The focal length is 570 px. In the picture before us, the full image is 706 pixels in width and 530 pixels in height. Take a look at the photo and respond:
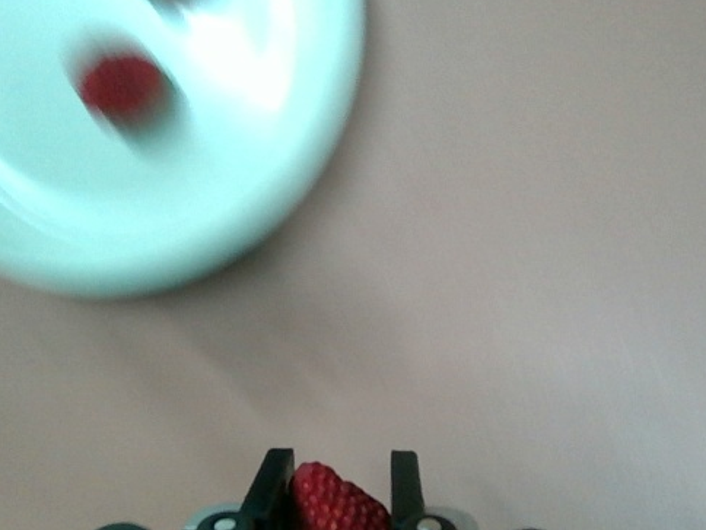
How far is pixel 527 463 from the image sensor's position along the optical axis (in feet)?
0.726

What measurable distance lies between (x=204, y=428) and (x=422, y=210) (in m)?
0.126

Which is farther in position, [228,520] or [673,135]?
[673,135]

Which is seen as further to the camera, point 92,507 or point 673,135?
point 92,507

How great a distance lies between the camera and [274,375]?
23.0cm

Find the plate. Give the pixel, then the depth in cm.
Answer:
(301, 154), 20.9 cm

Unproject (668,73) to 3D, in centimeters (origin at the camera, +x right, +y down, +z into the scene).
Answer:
(12.0, -7.3, 21.2)

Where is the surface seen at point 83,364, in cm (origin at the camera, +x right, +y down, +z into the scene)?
(-11.2, 4.2, 23.8)

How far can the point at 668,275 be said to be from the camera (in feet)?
0.702

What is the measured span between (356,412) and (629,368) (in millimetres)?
110

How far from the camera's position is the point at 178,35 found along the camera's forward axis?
0.225 m

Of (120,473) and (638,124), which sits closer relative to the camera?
(638,124)

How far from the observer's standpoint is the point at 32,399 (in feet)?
0.791

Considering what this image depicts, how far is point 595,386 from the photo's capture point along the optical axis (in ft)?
0.715

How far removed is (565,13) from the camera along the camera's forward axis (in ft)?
0.708

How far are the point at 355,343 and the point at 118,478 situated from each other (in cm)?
11.6

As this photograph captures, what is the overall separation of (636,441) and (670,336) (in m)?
0.044

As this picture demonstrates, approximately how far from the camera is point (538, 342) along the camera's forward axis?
22.0cm
